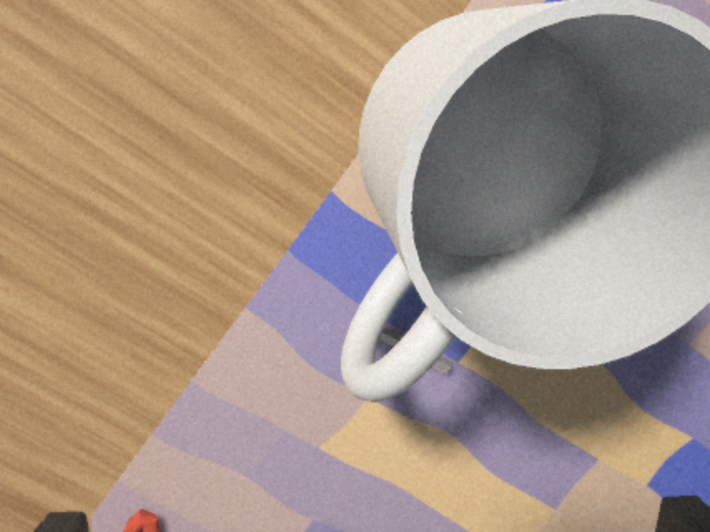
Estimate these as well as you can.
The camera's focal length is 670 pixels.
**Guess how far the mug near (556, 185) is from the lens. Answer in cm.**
21.7

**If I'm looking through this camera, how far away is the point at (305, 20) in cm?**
19.7

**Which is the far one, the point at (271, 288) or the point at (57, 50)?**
point at (271, 288)

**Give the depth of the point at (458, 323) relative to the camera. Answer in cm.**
14.9

